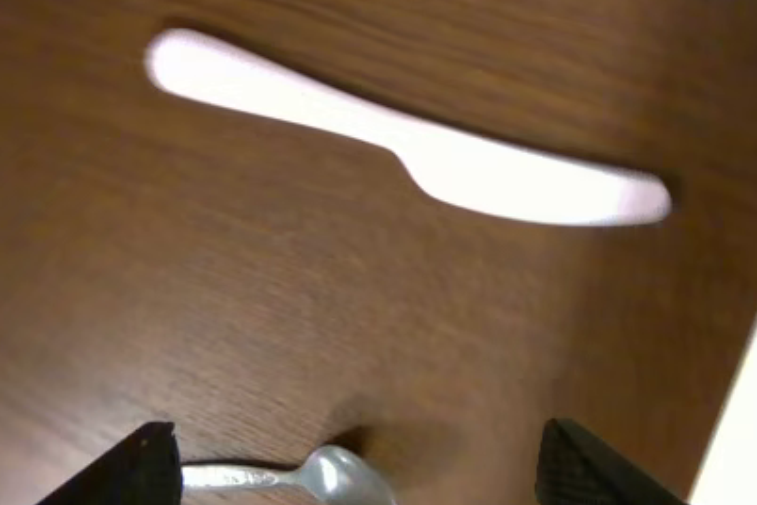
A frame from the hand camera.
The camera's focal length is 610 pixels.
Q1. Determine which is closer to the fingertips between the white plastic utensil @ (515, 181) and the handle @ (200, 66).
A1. white plastic utensil

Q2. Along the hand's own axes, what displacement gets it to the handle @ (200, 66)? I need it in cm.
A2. 5.7 left, 3.1 up and 14.9 forward

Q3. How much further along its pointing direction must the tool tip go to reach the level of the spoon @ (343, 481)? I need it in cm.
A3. 8.9

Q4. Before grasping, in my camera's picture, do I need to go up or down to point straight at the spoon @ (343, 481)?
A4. down

